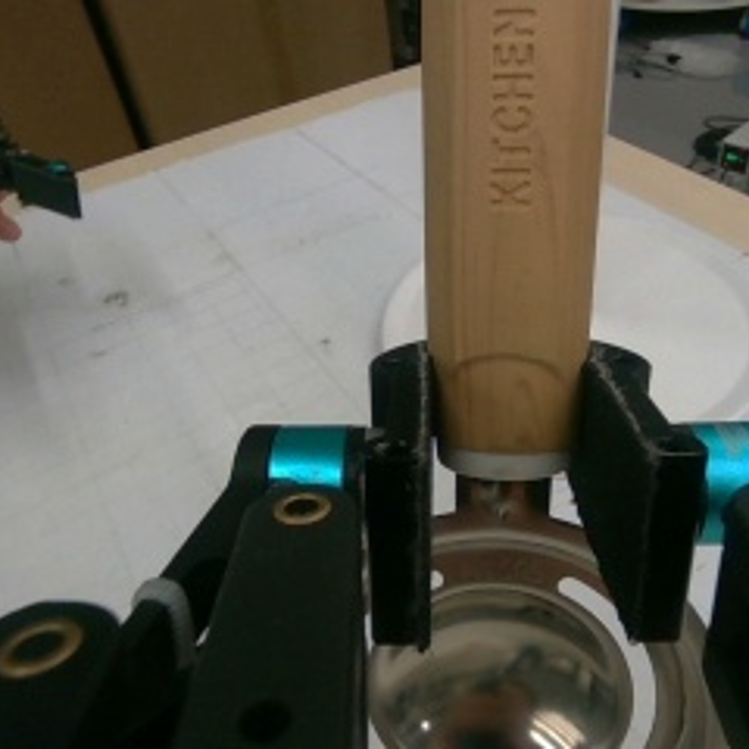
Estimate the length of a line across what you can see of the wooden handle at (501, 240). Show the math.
Real size ~ 2.4 cm
Endpoints: (425, 240), (594, 240)
Apparent size = 594 - 425 = 169 px
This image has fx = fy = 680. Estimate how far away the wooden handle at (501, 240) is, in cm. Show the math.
Depth = focal length * real size / apparent size = 680 * 2.4 / 169 = 9.7 cm
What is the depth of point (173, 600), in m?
0.065
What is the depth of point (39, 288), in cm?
45.4
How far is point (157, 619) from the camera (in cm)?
6.2
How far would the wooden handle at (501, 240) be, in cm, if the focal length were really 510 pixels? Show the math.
Depth = focal length * real size / apparent size = 510 * 2.4 / 169 = 7.2 cm
